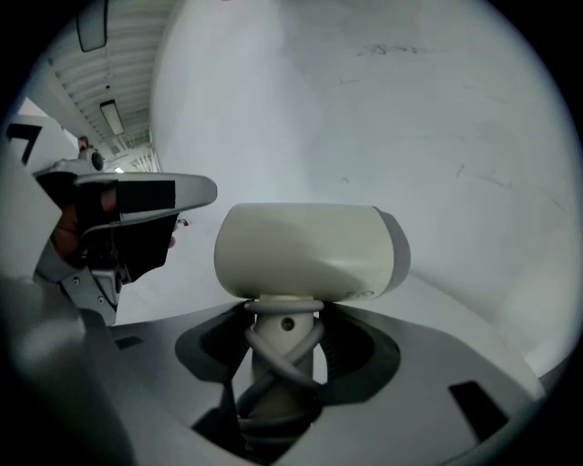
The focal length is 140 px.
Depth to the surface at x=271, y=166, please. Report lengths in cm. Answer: 26.9 centimeters.
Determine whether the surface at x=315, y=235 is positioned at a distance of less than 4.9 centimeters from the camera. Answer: No.
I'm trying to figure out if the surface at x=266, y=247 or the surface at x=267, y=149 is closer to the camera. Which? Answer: The surface at x=266, y=247.
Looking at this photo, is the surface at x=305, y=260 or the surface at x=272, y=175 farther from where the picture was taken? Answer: The surface at x=272, y=175.
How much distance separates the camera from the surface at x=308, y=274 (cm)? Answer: 7.3 centimeters.
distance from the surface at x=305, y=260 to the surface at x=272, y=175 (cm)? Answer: 25.3 centimeters.
